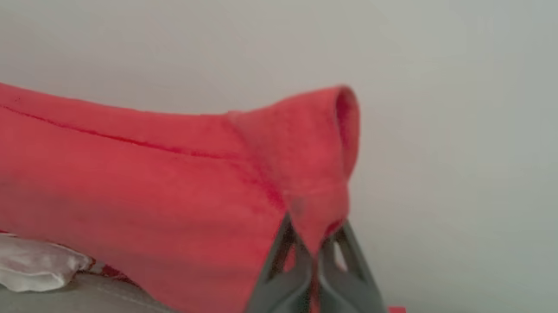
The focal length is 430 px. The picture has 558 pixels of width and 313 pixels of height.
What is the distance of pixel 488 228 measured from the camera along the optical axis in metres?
0.29

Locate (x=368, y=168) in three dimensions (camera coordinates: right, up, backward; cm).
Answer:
(6.2, -0.8, -29.2)

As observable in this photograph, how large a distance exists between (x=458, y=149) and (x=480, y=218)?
6.0cm

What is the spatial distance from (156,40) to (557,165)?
267 millimetres

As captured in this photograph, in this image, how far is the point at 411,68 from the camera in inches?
9.63

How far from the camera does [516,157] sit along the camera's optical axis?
0.826 ft

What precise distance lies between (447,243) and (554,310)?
107 millimetres

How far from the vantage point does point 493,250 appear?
29.6 centimetres

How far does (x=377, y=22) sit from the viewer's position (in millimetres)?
238

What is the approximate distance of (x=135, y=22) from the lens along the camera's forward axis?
290 mm

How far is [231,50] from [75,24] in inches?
4.59

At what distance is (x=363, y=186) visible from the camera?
303 millimetres

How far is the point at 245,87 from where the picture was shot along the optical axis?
0.948 feet

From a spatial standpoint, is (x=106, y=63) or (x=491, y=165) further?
(x=106, y=63)

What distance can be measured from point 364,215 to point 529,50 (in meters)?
0.16

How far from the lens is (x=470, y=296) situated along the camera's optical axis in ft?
1.08

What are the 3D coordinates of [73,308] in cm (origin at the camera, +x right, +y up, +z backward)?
(-13.1, -9.7, -26.9)

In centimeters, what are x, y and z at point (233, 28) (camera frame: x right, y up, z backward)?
(-2.7, 7.8, -26.9)

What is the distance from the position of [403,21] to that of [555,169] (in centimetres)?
13.1
